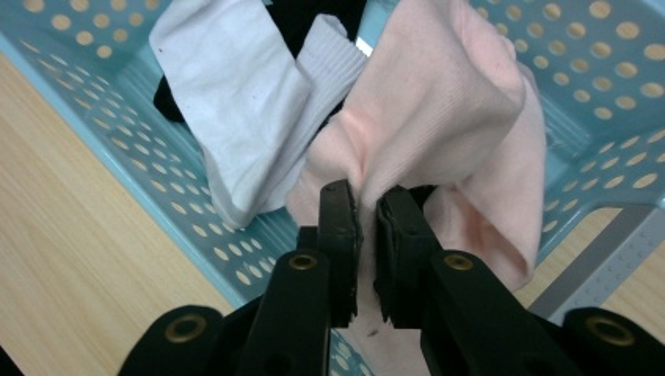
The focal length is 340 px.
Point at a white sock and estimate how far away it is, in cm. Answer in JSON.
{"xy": [236, 94], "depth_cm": 20.6}
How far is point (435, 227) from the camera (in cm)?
18.7
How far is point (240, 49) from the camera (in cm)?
22.1
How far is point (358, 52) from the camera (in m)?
0.191
